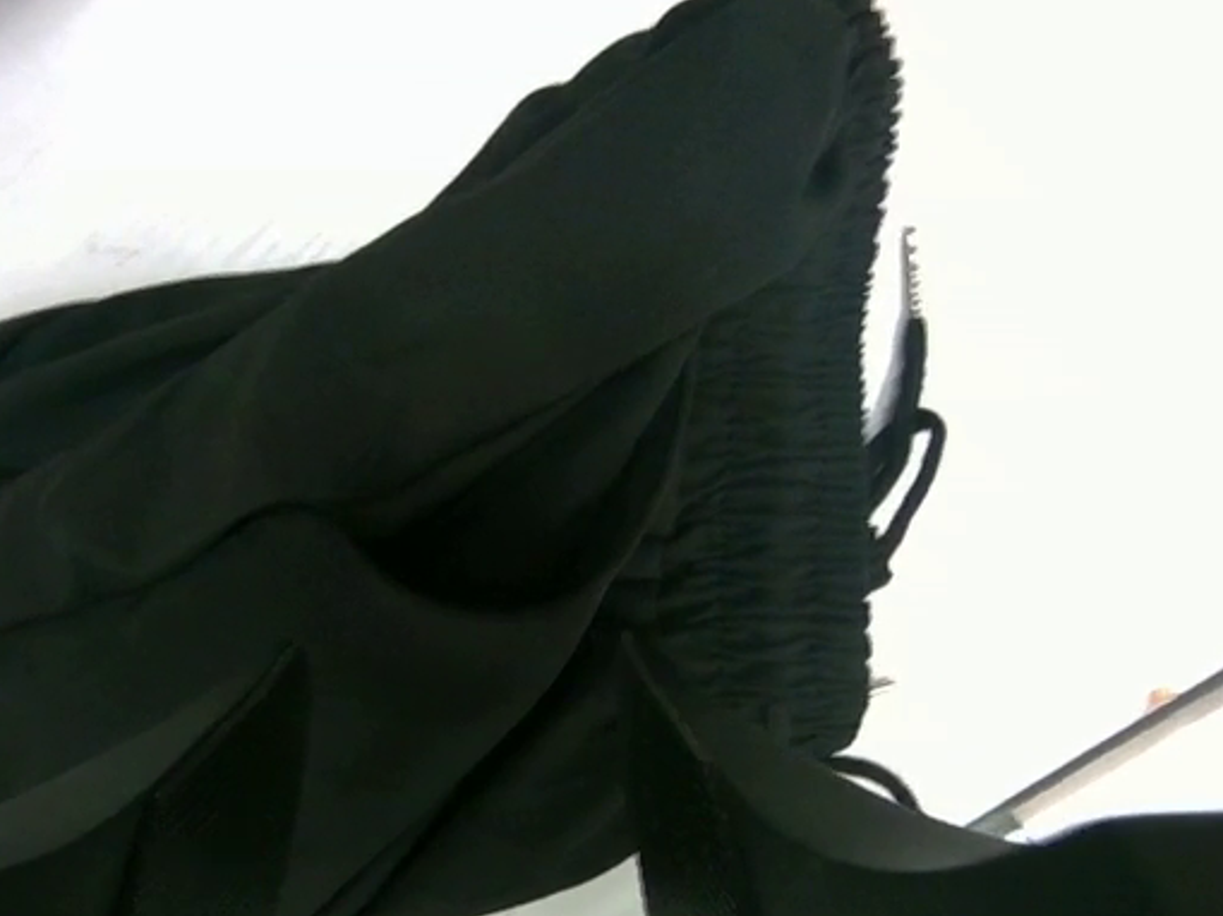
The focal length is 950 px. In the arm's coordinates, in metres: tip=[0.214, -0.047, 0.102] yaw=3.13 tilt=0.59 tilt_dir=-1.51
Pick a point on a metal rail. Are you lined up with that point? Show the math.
Metal rail: at (1135, 732)
Spot straight below the gripper: (473, 588)
Gap right in the picture ≈ 0.173 m
Gap up in the picture ≈ -0.063 m
Picture right, in the arm's axes = (cos(yaw), sin(yaw)) = (cos(3.13), sin(3.13)) = (-1.000, 0.012)
Picture up, in the arm's axes = (-sin(yaw), cos(yaw)) = (-0.012, -1.000)
Move = gap right × picture right + gap up × picture up = 0.173 × (-1.000, 0.012) + (-0.063) × (-0.012, -1.000) = (-0.172, 0.065) m
Target = tip + move = (0.214, -0.047) + (-0.172, 0.065) = (0.042, 0.018) m
Length of the move = √((-0.172)² + 0.065²) = 0.184 m
Lined up (within 0.02 m)? 0.184 ≥ 0.02, so no
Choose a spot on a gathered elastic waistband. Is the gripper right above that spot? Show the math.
Gathered elastic waistband: at (799, 485)
Spot straight below the gripper: (473, 588)
Gap right in the picture ≈ 0.065 m
Gap up in the picture ≈ 0.016 m
Picture right, in the arm's axes = (cos(yaw), sin(yaw)) = (cos(3.13), sin(3.13)) = (-1.000, 0.012)
Picture up, in the arm's axes = (-sin(yaw), cos(yaw)) = (-0.012, -1.000)
Move = gap right × picture right + gap up × picture up = 0.065 × (-1.000, 0.012) + 0.016 × (-0.012, -1.000) = (-0.065, -0.015) m
Target = tip + move = (0.214, -0.047) + (-0.065, -0.015) = (0.149, -0.062) m
Length of the move = √((-0.065)² + (-0.015)²) = 0.067 m
Lined up (within 0.02 m)? 0.067 ≥ 0.02, so no
